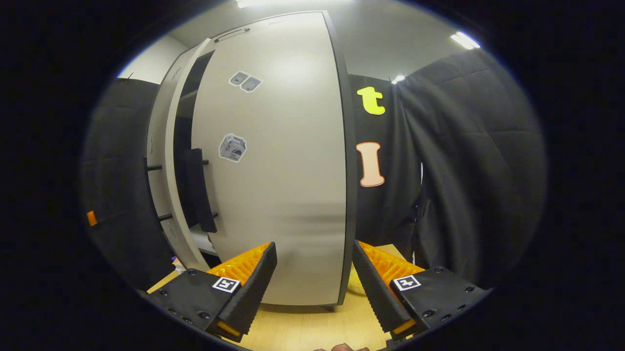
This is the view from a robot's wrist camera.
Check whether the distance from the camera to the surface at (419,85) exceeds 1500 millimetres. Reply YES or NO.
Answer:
NO.
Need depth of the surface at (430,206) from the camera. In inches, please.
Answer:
29.5 inches.
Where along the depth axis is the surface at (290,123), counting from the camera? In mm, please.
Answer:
Looks like 208 millimetres.
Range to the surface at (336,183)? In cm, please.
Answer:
Roughly 22.5 centimetres from the viewpoint.
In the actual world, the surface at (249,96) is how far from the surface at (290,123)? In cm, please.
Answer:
My estimate is 8.7 centimetres.
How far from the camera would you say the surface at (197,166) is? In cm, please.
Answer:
Its depth is about 17.4 centimetres.
